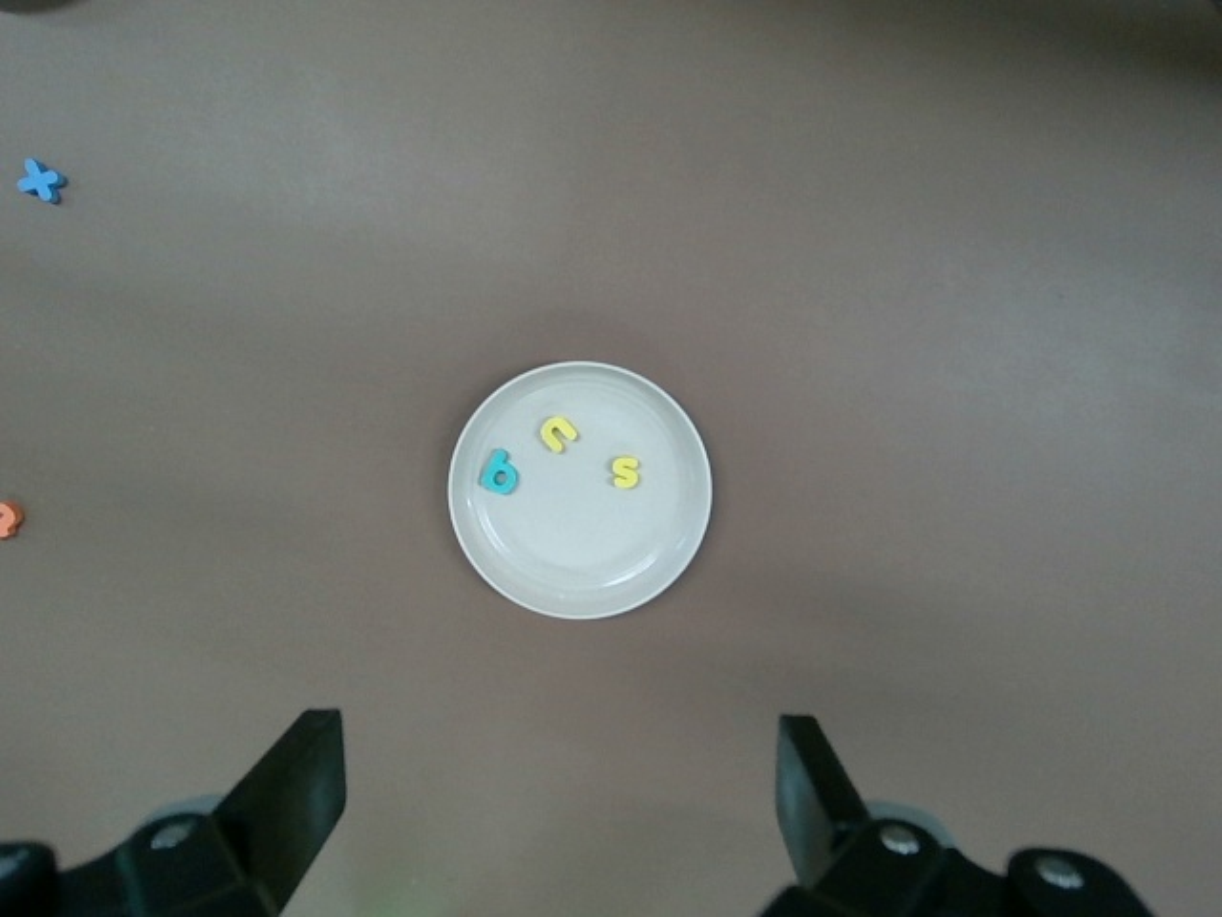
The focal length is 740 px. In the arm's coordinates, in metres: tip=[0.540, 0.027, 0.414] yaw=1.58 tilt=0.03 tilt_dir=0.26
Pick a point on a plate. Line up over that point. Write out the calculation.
Plate: at (579, 469)
Going straight down, the gripper lands at: (593, 463)
Offset right in the image: about -0.011 m
Offset up in the image: about -0.004 m
Image right, in the arm's axes = (cos(yaw), sin(yaw)) = (cos(1.58), sin(1.58)) = (-0.009, 1.000)
Image up, in the arm's axes = (-sin(yaw), cos(yaw)) = (-1.000, -0.009)
Move = offset right * image right + offset up * image up = -0.011 * (-0.009, 1.000) + (-0.004) * (-1.000, -0.009) = (0.004, -0.011) m
New position = tip + move = (0.540, 0.027) + (0.004, -0.011) = (0.544, 0.016) m
Length of the move = sqrt(0.004^2 + (-0.011)^2) = 0.012 m
Lined up before the move (within 0.02 m)? 0.012 < 0.02, so yes
